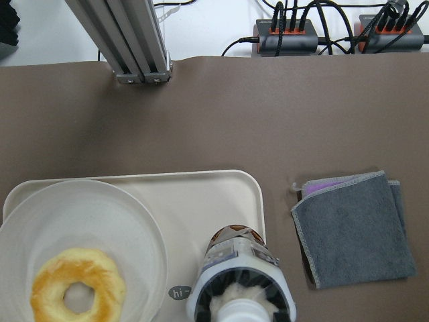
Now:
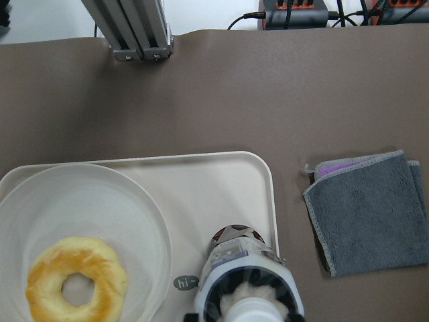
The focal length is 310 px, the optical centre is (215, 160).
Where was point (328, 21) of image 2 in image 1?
[318, 46]
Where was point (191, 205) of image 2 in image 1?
[186, 219]
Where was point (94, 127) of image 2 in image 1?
[97, 145]
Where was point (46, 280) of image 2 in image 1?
[49, 289]
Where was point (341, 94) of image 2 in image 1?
[327, 118]
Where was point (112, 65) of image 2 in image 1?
[115, 87]
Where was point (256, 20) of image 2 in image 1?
[250, 44]
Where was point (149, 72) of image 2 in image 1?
[149, 94]
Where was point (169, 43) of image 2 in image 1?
[168, 69]
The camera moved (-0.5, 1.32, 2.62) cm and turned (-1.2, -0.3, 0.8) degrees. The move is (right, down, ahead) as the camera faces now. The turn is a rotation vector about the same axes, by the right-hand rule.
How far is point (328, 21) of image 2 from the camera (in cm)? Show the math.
Match in image 1: (318, 46)
Lens distortion: small
With the camera's turn undone = (318, 46) rotated by (1.2, 0.3, -0.8) degrees = (319, 37)
Parallax in y = 37 − 21 = 16 px
Pixels from centre = 37 − 160 = -123 px
Depth = (focal length × move down − pixels from centre × move ahead) / parallax = (310 × 1.32 − (-123) × 2.62) / 16 = (409.2 − (-322.26)) / 16 = 731.46 / 16 = 45.7 cm
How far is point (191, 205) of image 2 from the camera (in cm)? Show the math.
Match in image 1: (186, 219)
Lens distortion: small
With the camera's turn undone = (186, 219) rotated by (1.2, 0.3, -0.8) degrees = (189, 213)
Parallax in y = 213 − 205 = 8 px, too small to triangulate
Depth ≈ 35.1 cm
